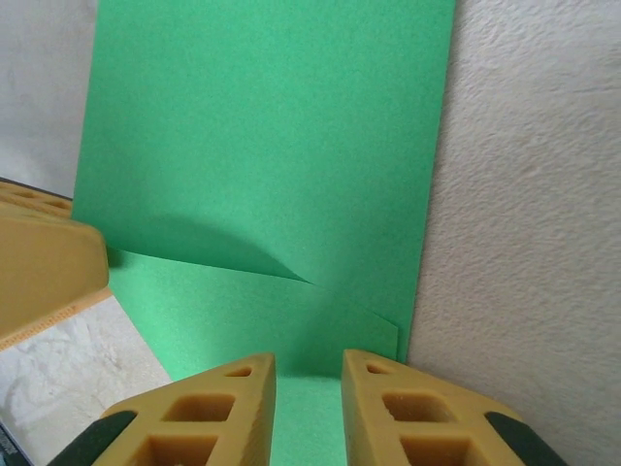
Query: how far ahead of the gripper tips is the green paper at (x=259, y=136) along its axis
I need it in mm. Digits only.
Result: 25
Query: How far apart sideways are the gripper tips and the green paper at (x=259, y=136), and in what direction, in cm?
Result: left: 1.3
